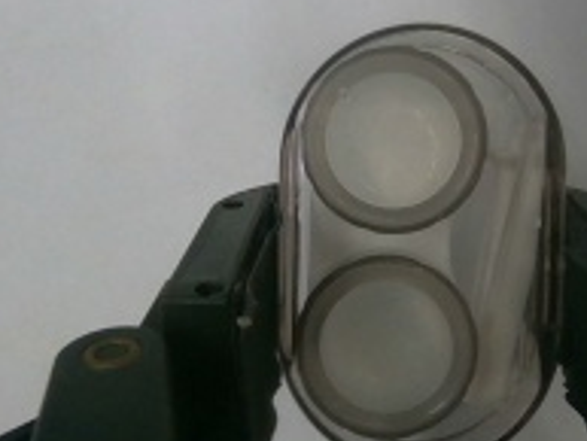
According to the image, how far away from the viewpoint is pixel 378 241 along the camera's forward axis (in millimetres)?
77

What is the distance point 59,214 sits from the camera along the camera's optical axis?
16.4 centimetres

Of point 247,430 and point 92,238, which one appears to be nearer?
point 247,430

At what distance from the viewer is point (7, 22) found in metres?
0.169

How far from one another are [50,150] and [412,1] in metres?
0.095

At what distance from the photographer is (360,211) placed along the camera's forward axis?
3.02 inches

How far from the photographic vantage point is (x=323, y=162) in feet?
0.254

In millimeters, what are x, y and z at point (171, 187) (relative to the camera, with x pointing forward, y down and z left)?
(161, -8, 29)

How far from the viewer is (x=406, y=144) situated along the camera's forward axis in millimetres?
76

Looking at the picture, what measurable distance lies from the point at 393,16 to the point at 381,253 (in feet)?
0.316

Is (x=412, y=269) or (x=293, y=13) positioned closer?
(x=412, y=269)

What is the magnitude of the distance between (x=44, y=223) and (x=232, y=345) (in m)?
0.107

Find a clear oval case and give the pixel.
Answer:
(418, 244)

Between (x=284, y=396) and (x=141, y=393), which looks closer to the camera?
(x=141, y=393)

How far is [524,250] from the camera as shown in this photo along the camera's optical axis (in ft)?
0.258

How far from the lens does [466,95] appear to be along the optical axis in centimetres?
7.5

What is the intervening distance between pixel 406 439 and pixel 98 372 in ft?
0.123

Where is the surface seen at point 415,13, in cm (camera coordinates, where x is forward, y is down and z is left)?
(15.6, -5.0, -2.9)
